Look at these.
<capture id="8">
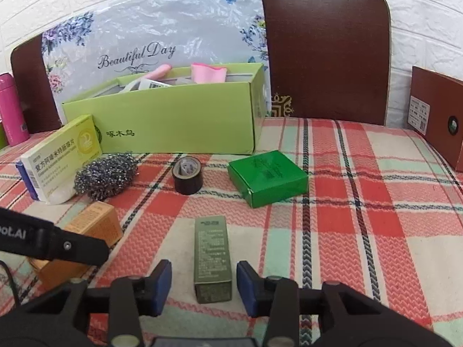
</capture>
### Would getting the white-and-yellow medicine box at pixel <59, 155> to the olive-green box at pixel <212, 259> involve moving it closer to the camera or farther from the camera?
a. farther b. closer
b. closer

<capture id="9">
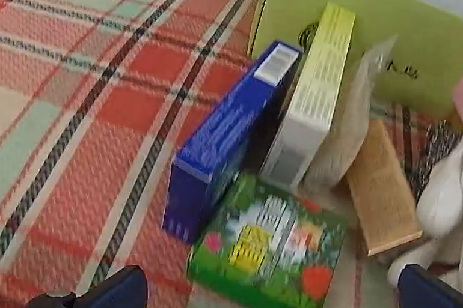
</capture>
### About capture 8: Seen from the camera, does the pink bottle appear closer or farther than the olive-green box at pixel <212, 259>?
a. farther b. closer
a. farther

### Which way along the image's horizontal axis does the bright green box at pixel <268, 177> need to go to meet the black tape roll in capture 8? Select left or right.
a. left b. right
a. left

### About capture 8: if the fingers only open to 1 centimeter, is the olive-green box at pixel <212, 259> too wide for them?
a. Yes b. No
a. Yes

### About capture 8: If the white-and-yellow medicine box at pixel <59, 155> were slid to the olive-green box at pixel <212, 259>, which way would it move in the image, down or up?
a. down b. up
a. down

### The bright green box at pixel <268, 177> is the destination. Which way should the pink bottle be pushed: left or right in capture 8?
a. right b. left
a. right

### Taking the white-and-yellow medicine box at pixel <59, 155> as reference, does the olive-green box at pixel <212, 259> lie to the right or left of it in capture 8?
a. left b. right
b. right

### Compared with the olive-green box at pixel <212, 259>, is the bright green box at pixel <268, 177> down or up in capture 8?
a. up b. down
a. up

